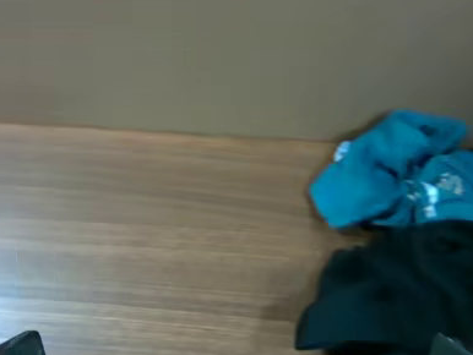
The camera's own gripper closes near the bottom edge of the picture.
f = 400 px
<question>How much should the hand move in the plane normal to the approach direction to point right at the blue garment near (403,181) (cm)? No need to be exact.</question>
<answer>The alignment correction needed for the blue garment near (403,181) in the tool frame is 18 cm right and 9 cm down.</answer>
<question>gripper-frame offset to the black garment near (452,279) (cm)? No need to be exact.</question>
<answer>It's 17 cm right, 12 cm down and 20 cm forward.</answer>
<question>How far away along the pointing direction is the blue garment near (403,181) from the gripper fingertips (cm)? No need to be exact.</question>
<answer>36 cm more.</answer>
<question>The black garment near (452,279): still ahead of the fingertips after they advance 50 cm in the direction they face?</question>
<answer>no</answer>
